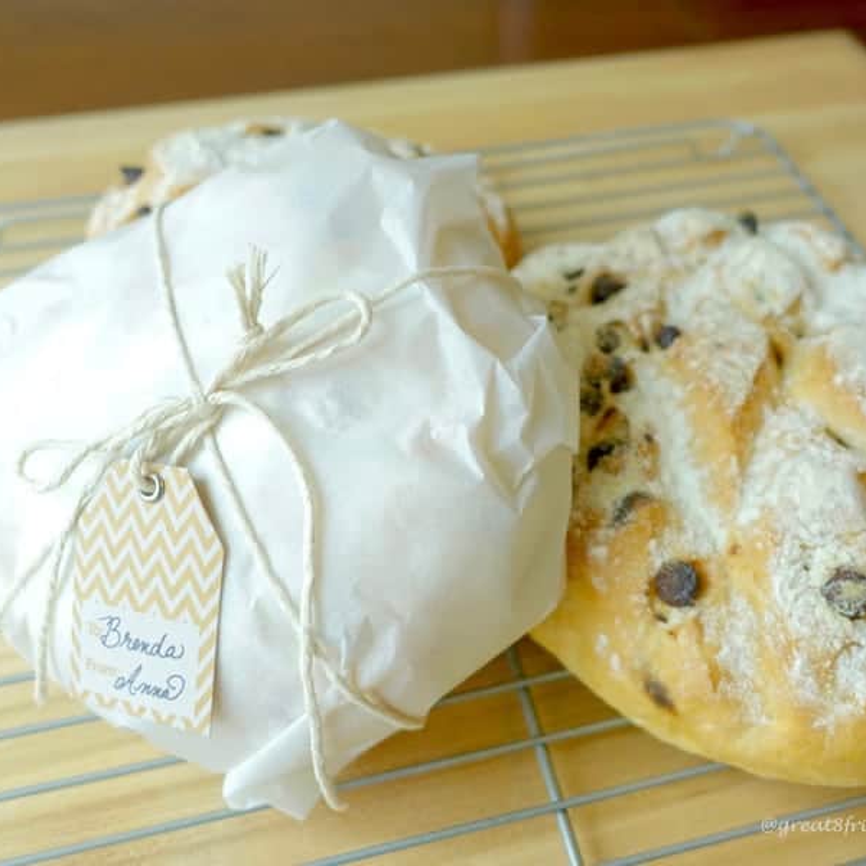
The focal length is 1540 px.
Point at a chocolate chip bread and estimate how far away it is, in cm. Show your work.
Position in the image: (247, 152)
Edges: (121, 169), (503, 199)
Apparent span = √((503 − 121)² + (199 − 169)²) = 383 px
Real span ≈ 16.5 cm
Depth = focal length × real span ÷ apparent span = 1540 × 16.5 ÷ 383 = 66.3 cm
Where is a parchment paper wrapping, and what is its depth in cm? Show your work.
Position in the image: (355, 416)
Edges: (107, 237), (494, 653)
Apparent span = √((494 − 107)² + (653 − 237)²) = 568 px
Real span ≈ 17.7 cm
Depth = focal length × real span ÷ apparent span = 1540 × 17.7 ÷ 568 = 48.0 cm
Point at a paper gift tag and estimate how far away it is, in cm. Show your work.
Position in the image: (146, 598)
Edges: (152, 468), (152, 719)
Apparent span = 719 − 468 = 251 px
Real span ≈ 7.5 cm
Depth = focal length × real span ÷ apparent span = 1540 × 7.5 ÷ 251 = 46.0 cm
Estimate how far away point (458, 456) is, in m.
0.465
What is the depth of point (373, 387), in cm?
46.7
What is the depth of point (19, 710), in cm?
54.6
